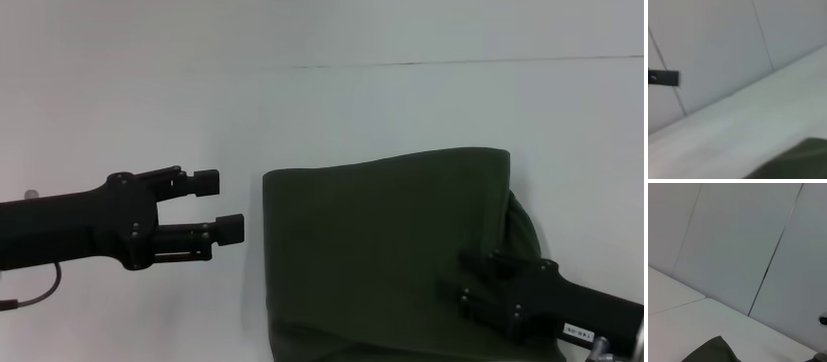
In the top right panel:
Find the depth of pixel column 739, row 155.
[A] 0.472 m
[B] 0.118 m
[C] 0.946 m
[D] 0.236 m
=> A
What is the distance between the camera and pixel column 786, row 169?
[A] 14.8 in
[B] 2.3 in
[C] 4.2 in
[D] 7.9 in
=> A
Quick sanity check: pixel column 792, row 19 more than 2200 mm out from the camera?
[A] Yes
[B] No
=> B
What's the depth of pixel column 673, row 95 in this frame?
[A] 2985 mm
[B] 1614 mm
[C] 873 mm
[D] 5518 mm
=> C
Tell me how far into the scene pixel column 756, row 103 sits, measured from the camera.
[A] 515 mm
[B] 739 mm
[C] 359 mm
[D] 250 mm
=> B
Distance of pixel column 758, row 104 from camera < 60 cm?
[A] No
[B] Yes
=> A
